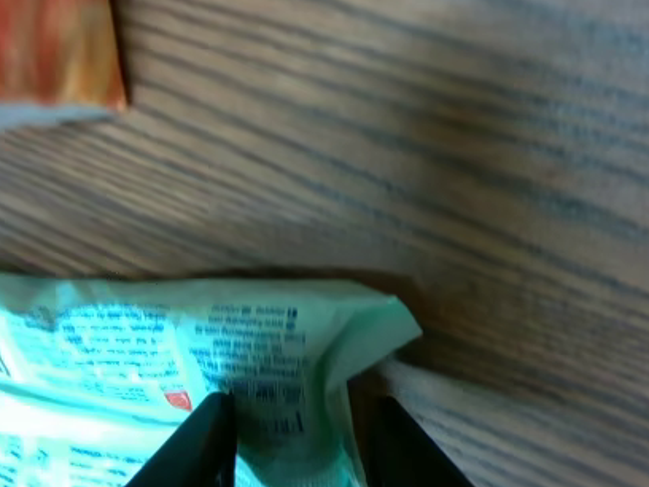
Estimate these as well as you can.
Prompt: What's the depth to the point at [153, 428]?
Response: 10.7 cm

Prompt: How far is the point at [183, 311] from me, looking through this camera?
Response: 9.7 cm

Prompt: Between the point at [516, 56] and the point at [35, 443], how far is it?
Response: 13.2 cm

